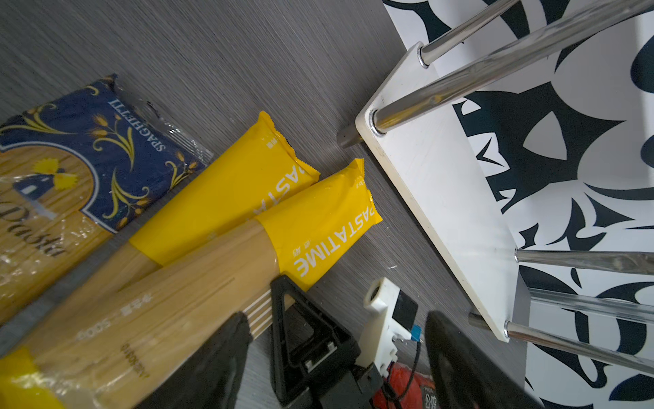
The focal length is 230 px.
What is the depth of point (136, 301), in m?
0.139
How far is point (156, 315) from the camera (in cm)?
14.1
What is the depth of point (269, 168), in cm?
21.3
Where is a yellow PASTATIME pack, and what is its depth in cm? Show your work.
Location: (321, 220)
Endpoints: (306, 189), (343, 253)
Span in pixels = √((343 - 306)² + (253 - 189)²) = 74 px
True span ≈ 7.8 cm
Depth = focal length · true span / span in pixels = 230 · 7.8 / 74 = 24.2 cm
